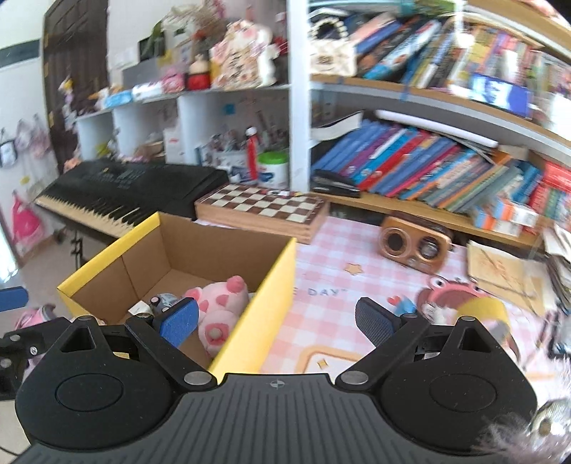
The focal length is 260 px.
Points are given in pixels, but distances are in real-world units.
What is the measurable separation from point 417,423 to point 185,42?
3.704ft

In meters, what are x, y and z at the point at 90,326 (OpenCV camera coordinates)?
(-0.064, 0.031, 0.072)

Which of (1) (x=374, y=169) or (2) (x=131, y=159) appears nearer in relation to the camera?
(1) (x=374, y=169)

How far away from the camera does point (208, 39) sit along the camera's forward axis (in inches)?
27.05

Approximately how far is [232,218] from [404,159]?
1.403 feet

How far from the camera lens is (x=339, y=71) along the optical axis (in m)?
0.472

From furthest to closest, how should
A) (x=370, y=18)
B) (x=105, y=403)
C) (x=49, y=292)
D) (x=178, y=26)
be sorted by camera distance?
(x=49, y=292), (x=178, y=26), (x=370, y=18), (x=105, y=403)

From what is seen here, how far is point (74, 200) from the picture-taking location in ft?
2.384

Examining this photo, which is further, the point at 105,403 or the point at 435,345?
the point at 435,345

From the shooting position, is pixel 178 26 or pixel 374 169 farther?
pixel 178 26

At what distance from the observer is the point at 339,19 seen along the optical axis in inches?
16.84

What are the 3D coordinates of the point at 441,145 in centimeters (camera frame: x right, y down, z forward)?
(39.0, -21.6, 51.1)

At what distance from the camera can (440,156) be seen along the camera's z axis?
0.523 metres

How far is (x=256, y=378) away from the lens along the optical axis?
53 millimetres

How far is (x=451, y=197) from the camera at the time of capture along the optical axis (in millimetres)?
552

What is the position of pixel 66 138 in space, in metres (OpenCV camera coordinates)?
(-1.619, -0.765, 1.491)

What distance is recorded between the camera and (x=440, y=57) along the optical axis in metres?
0.408

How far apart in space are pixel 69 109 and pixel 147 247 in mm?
1839

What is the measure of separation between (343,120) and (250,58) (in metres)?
0.255

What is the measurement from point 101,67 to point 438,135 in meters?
1.641

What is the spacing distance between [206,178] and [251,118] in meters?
0.333

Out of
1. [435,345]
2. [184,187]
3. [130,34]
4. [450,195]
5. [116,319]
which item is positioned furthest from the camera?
[130,34]

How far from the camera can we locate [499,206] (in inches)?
17.63
